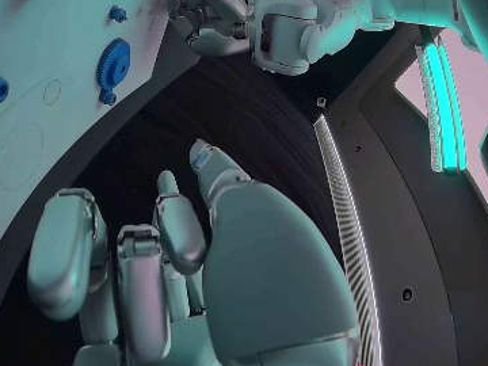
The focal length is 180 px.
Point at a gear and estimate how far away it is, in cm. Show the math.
Pixel: (114, 58)
Endpoints: (110, 88), (115, 39)
Size in the image = √((115 − 110)² + (88 − 39)²) = 49 px
Actual size ≈ 5.3 cm
Distance from the camera = focal length × actual size ÷ size in the image = 180 × 5.3 ÷ 49 = 19.5 cm
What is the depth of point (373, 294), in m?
1.023
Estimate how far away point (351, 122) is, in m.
1.991
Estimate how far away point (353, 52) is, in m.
2.021
